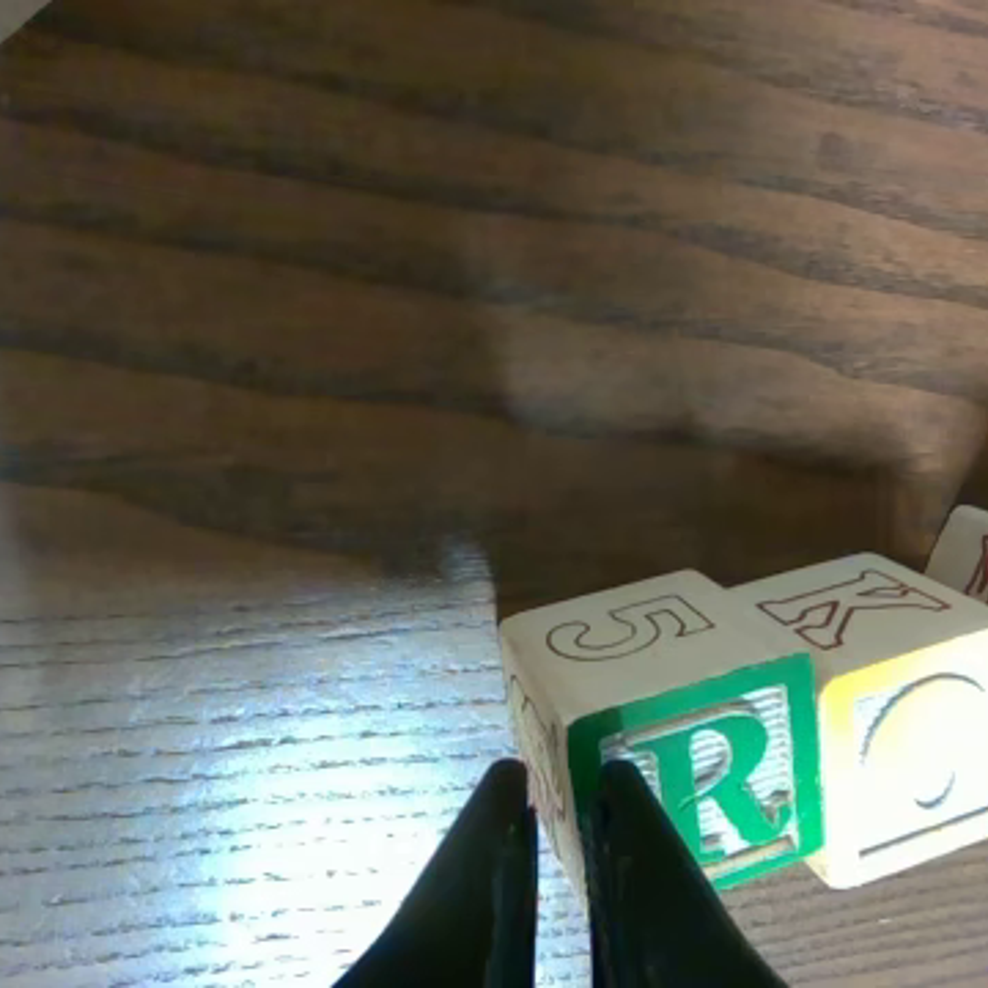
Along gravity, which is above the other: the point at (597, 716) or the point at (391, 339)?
The point at (597, 716)

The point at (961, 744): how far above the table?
3.2 centimeters

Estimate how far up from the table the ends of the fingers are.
2.9 centimeters

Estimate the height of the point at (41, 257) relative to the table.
0.0 centimeters

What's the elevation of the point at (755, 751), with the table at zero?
3.3 centimeters

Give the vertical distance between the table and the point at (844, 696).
3.2 centimeters

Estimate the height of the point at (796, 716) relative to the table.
3.3 centimeters

